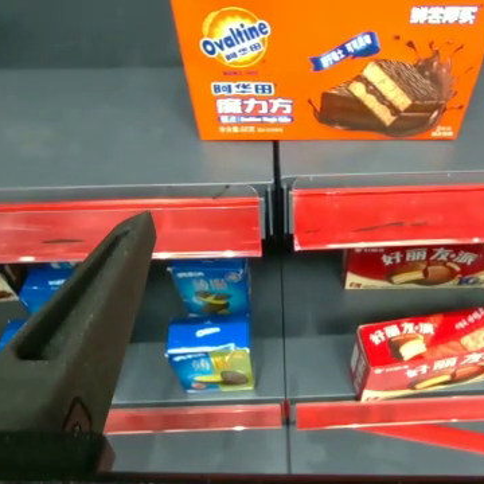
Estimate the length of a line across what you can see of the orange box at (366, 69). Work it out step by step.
Physical size ≈ 17.6 cm
Opposite edges: (186, 69), (479, 69)
Size in the image = 479 − 186 = 293 px
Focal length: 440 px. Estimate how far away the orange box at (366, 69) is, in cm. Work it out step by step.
Distance = focal length × physical size / size in the image = 440 × 17.6 / 293 = 26.4 cm
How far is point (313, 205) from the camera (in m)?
0.28
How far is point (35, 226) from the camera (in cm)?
28.0
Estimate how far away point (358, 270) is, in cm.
66.4
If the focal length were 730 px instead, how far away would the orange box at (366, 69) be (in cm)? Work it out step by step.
Distance = focal length × physical size / size in the image = 730 × 17.6 / 293 = 43.8 cm
